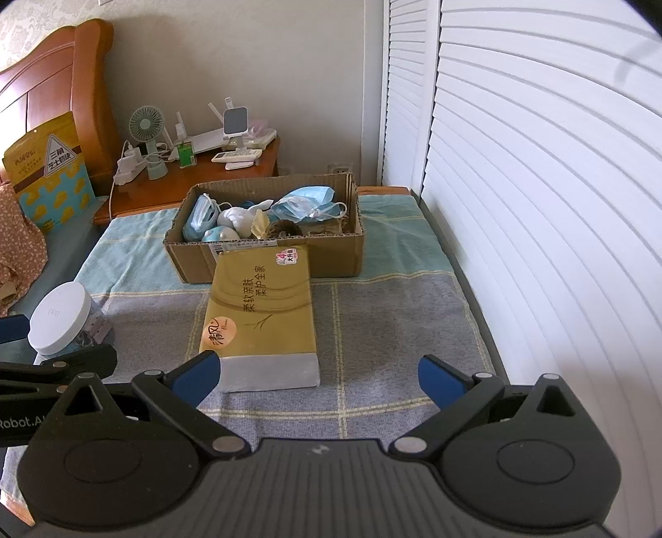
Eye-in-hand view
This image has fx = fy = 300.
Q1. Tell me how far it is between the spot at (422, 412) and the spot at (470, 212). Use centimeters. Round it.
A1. 24 centimeters.

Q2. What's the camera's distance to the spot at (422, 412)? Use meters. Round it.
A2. 0.24 meters.

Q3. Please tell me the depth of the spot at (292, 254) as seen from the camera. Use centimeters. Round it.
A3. 30 centimeters.

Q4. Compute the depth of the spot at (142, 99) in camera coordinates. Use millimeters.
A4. 769 millimeters.

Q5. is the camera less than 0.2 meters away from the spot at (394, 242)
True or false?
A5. False.

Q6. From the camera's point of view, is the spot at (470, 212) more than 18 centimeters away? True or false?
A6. True.

